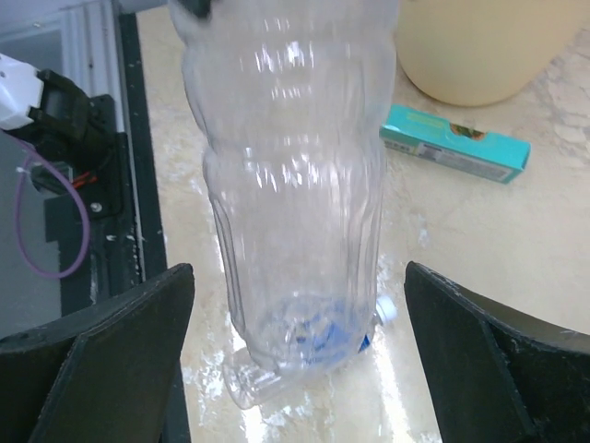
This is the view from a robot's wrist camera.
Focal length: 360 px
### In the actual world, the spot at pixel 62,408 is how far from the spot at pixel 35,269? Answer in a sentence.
The 3D distance between the spot at pixel 62,408 and the spot at pixel 35,269 comes to 543 mm.

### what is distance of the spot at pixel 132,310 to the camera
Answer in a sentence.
The estimated depth of the spot at pixel 132,310 from the camera is 97 mm.

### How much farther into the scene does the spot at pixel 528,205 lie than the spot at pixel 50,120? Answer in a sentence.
The spot at pixel 528,205 sits deeper in the scene than the spot at pixel 50,120, by 80 mm.

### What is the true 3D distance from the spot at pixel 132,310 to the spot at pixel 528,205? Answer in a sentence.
The Euclidean distance from the spot at pixel 132,310 to the spot at pixel 528,205 measures 522 mm.

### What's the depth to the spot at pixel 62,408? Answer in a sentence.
The spot at pixel 62,408 lies at roughly 69 mm from the camera.

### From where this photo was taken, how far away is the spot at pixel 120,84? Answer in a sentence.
The spot at pixel 120,84 appears at a camera distance of 579 mm.

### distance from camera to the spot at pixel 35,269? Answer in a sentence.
From the viewpoint of this photo, the spot at pixel 35,269 is 502 mm away.

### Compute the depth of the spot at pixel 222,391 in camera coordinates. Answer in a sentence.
The distance from the camera to the spot at pixel 222,391 is 452 mm.

